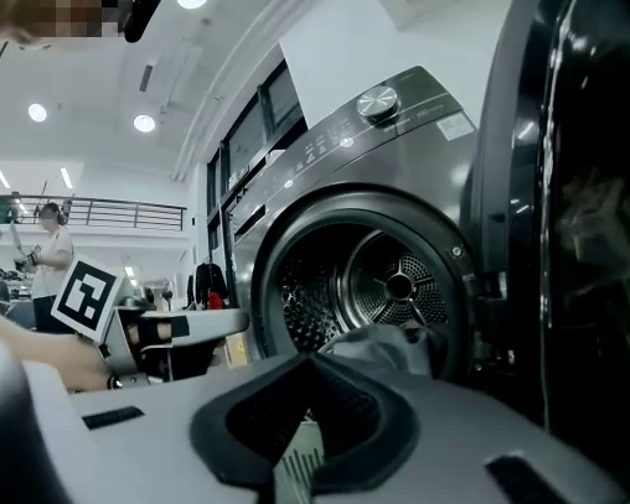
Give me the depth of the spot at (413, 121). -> Roughly 21.3 cm
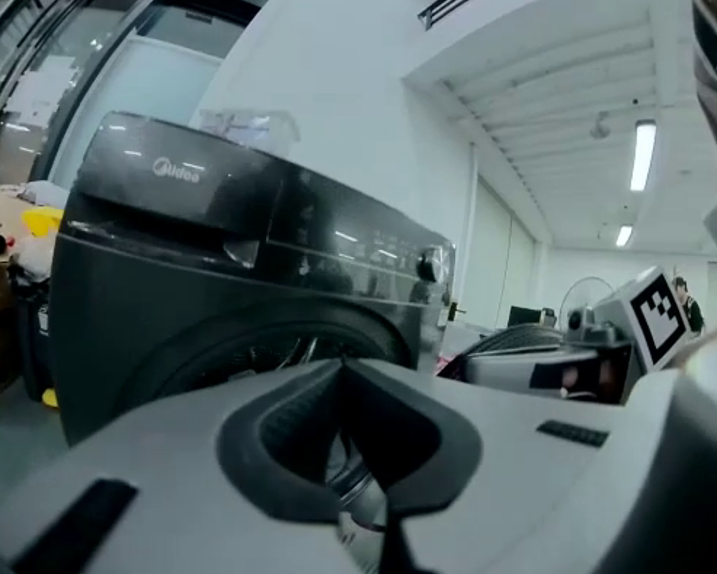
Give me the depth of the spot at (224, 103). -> Roughly 72.1 cm
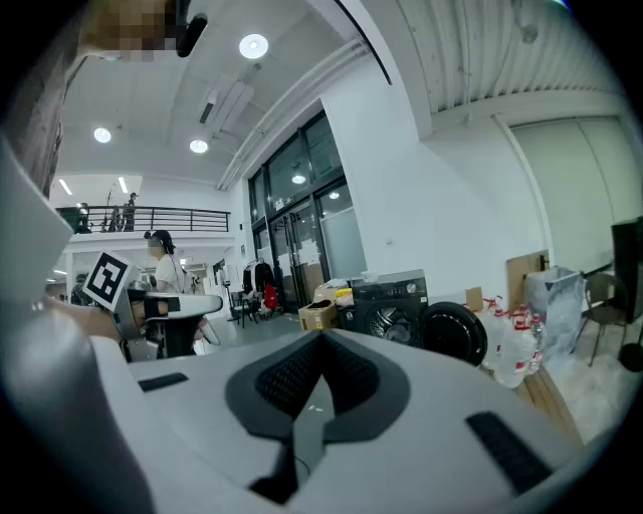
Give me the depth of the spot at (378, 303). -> Roughly 111.9 cm
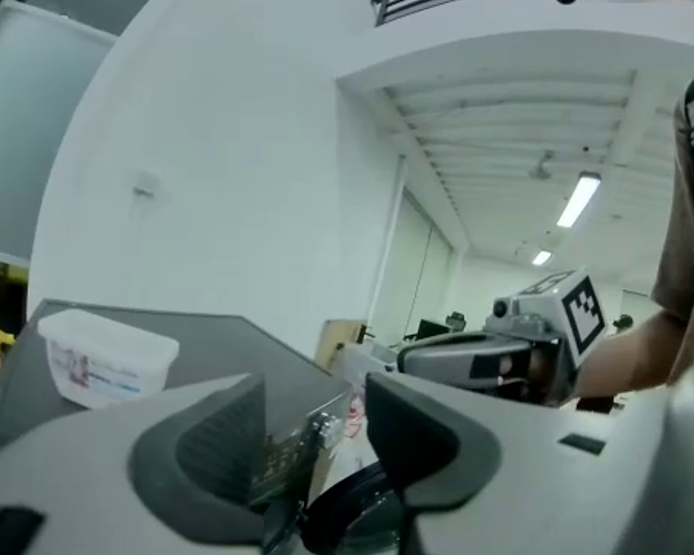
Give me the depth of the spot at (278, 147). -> Roughly 109.9 cm
